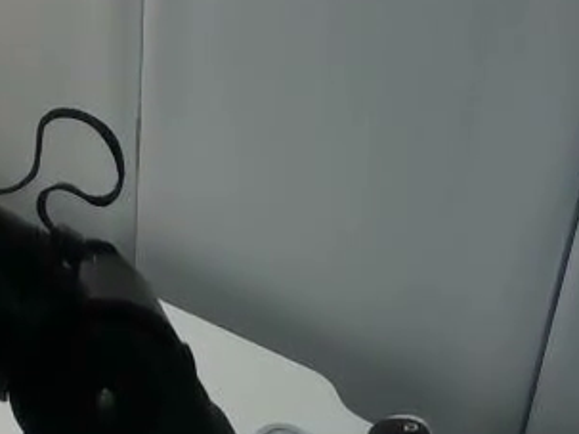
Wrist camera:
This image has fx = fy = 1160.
From this vantage point, how far off is the surface at 190,96?
[a] 95 cm [b] 675 cm [c] 183 cm [d] 351 cm
a
Which sits closer to the camera, the surface at 260,356 or the surface at 537,39, in this frame?
[a] the surface at 260,356 [b] the surface at 537,39
b
What distance separates the surface at 260,356 from the surface at 272,427?
[a] 5 cm [b] 8 cm [c] 4 cm [d] 11 cm
d
how far is the surface at 299,337 from the surface at 365,79 in real life
[a] 41 cm [b] 23 cm
b
Does the surface at 299,337 or the surface at 272,427 sit farther from the camera?
[a] the surface at 299,337 [b] the surface at 272,427
a
What's the range from the camera to the surface at 365,79?
[a] 121 cm [b] 172 cm [c] 59 cm [d] 84 cm
d
